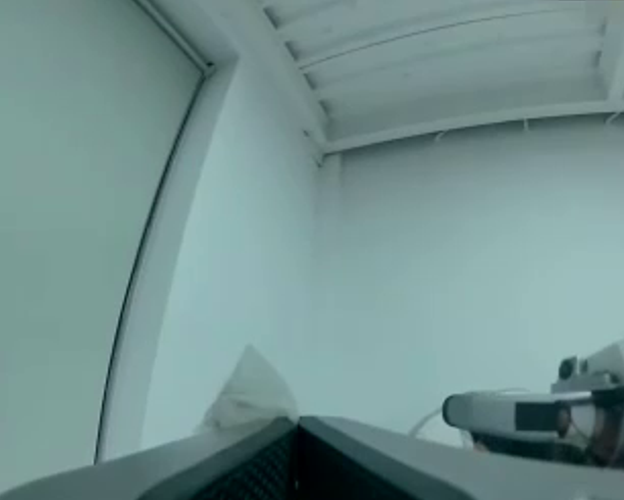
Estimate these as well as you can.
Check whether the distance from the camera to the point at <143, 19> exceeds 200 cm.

No

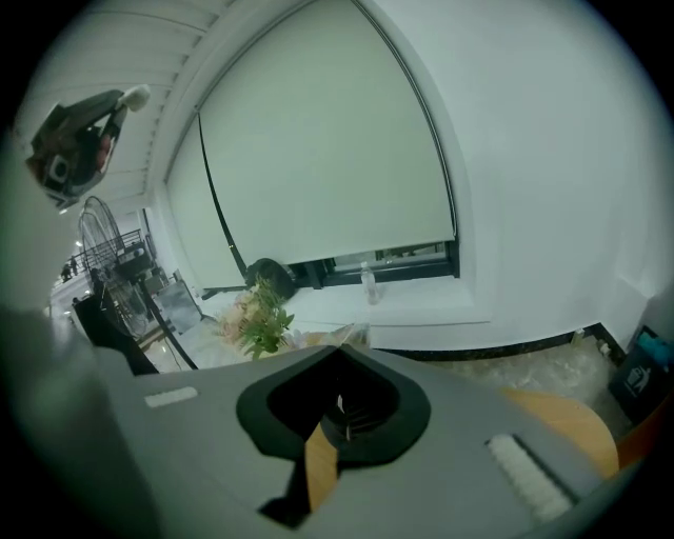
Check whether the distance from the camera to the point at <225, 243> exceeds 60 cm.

Yes

